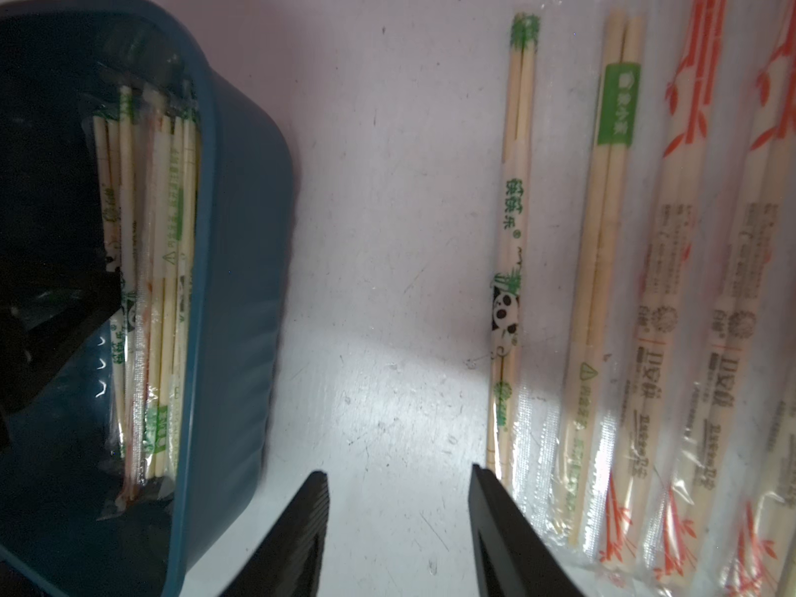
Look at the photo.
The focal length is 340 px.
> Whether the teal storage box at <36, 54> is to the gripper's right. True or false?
false
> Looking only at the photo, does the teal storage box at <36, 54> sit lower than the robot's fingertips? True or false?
false
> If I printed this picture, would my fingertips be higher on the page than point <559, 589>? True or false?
true
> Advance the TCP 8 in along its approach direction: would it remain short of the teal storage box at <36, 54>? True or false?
false
